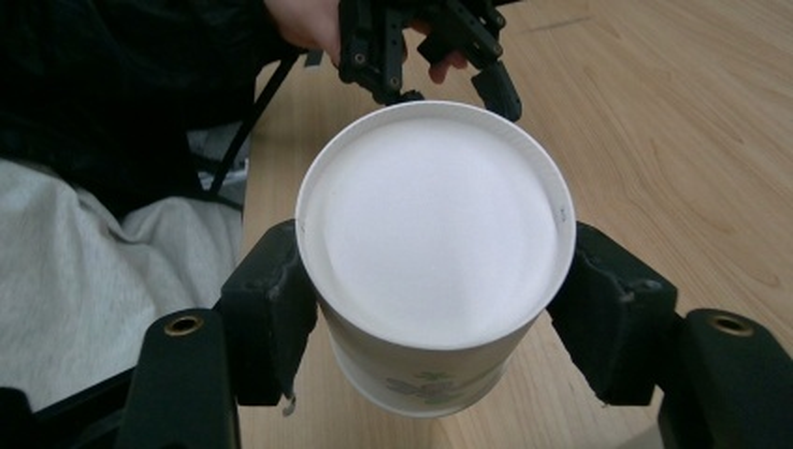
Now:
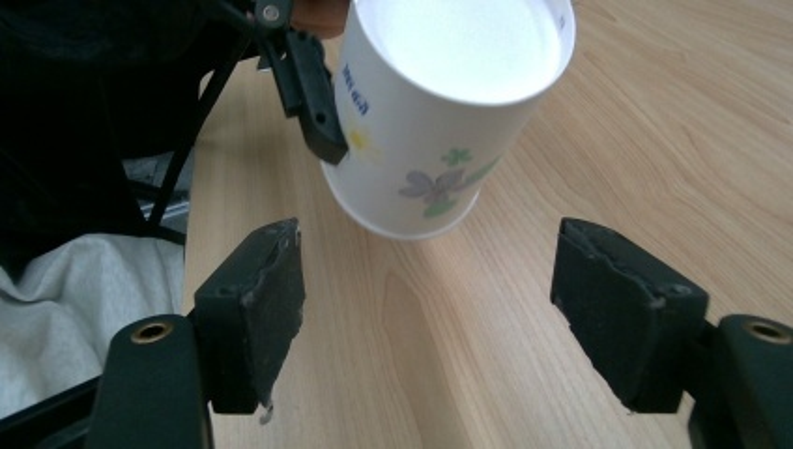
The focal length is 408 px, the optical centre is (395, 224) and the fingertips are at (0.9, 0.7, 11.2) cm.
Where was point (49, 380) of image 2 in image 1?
[155, 294]
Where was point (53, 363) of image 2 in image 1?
[155, 285]
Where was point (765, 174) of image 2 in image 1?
[707, 185]
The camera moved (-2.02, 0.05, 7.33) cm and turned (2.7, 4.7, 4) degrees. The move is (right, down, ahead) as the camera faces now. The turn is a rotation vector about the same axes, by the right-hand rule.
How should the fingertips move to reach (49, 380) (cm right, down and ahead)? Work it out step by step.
Same point in image 1: (155, 294)
Lens distortion: small
Corrected for the turn = (155, 294) rotated by (-2.7, -4.7, -4) degrees = (111, 337)
Shift in x = 111 - 49 = 62 px
Pixels from centre = 111 - 395 = -284 px
Depth = (focal length × move right - pixels from centre × move ahead) / shift = (408 × (-2.02) - (-284) × 7.33) / 62 = (-824.16 - (-2081.72)) / 62 = 1257.56 / 62 = 20.3 cm
Right of the camera ≈ -17.4 cm
Down from the camera ≈ 7.9 cm
From the fingertips = (right, down, depth) - fingertips = (-17.4, 7.9, 20.3) - (0.9, 0.7, 11.2) = (-18.3, 7.2, 9.1) cm
Between the fingers? no
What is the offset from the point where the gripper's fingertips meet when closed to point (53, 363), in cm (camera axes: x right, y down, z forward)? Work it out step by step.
Same point in image 1: (155, 285)
Lens distortion: small
Corrected for the turn = (155, 285) rotated by (-2.7, -4.7, -4) degrees = (111, 328)
Shift in x = 111 - 53 = 58 px
Pixels from centre = 111 - 395 = -284 px
Depth = (focal length × move right - pixels from centre × move ahead) / shift = (408 × (-2.02) - (-284) × 7.33) / 58 = (-824.16 - (-2081.72)) / 58 = 1257.56 / 58 = 21.7 cm
Right of the camera ≈ -18.4 cm
Down from the camera ≈ 7.5 cm
From the fingertips = (right, down, depth) - fingertips = (-18.4, 7.5, 21.7) - (0.9, 0.7, 11.2) = (-19.3, 6.8, 10.5) cm
Between the fingers? no
